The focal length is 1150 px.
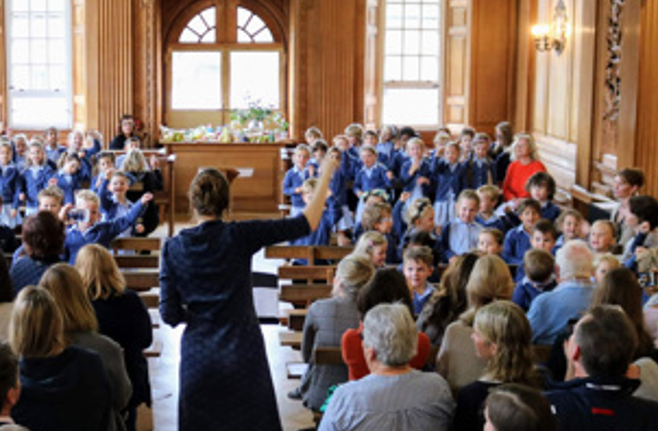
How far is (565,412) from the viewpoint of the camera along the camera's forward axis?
14.2 feet

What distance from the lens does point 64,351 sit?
183 inches

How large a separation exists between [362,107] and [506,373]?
13.0 metres

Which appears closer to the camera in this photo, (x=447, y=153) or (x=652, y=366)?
(x=652, y=366)

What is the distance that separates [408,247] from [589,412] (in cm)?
277

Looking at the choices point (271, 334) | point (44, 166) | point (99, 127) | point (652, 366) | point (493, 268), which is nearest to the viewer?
point (652, 366)

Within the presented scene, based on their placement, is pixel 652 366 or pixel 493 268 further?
pixel 493 268

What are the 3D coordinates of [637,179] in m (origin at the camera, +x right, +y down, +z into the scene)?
(2.48, -0.29, 9.67)

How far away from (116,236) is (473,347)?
4238mm

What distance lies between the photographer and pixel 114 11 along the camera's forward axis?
16.8 metres

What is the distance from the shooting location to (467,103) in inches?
696

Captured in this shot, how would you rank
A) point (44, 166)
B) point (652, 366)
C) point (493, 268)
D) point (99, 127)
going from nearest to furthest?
point (652, 366), point (493, 268), point (44, 166), point (99, 127)

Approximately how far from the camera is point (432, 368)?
5608mm

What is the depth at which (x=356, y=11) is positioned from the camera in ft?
56.7

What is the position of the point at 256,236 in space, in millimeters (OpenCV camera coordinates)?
(-318, 90, 5007)

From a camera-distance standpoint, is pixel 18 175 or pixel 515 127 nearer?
pixel 18 175

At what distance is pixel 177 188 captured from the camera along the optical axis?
16270 millimetres

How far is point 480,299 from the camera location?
19.1 ft

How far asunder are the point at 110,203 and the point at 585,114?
6278 mm

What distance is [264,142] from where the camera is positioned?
16.2 m

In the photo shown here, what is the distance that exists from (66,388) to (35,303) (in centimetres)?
39

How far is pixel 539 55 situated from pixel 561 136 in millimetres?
1728

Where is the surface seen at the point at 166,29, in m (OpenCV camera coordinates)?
(-2.49, -2.86, 17.53)
